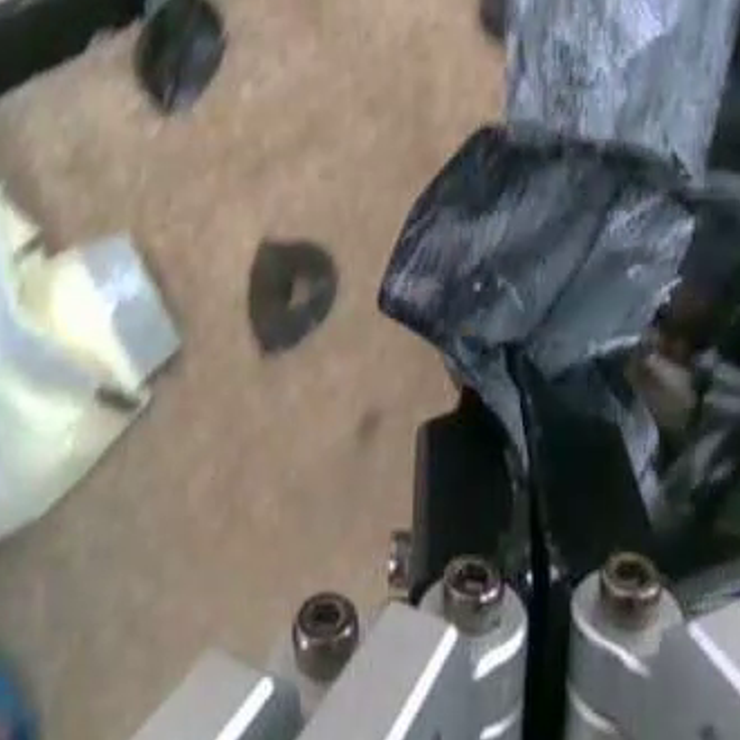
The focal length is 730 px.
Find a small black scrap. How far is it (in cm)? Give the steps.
Pixel: (292, 276)
Opposite edges: (250, 297), (335, 297)
Size in pixels = 335 - 250 = 85 px
True size ≈ 5.8 cm
Depth = focal length * true size / size in pixels = 730 * 5.8 / 85 = 49.8 cm
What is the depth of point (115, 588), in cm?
44.8
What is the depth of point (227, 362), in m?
0.481
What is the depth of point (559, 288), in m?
0.129
